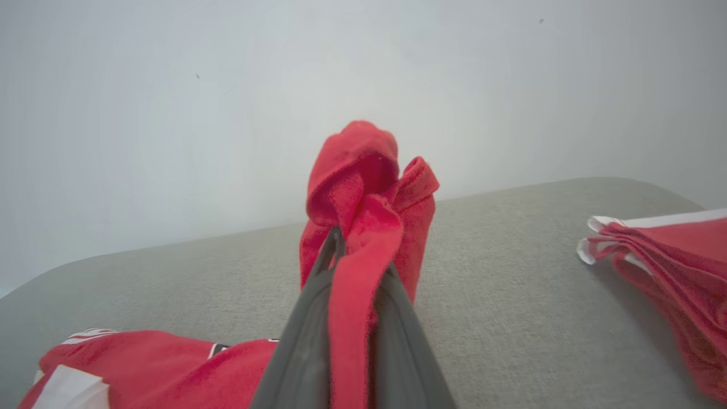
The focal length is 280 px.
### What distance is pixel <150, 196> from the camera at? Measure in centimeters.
58.5

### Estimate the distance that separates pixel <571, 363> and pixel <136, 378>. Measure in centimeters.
27.1

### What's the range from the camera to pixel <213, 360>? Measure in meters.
0.173

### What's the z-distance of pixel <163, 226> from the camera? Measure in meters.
0.614

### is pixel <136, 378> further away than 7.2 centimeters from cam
yes

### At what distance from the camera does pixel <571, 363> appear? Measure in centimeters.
15.7

